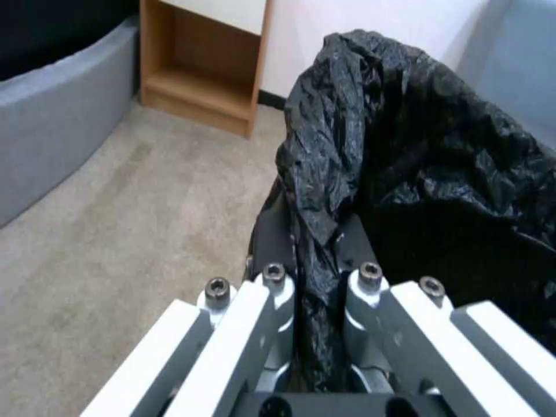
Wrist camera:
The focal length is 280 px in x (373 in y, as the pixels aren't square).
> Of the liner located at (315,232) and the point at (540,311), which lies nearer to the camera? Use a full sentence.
Looking at the liner located at (315,232) and the point at (540,311), what sits nearer the lens is the liner located at (315,232).
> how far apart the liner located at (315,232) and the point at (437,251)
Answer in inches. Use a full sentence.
The distance from the liner located at (315,232) to the point at (437,251) is 5.6 inches.
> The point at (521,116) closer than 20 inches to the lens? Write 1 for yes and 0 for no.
0
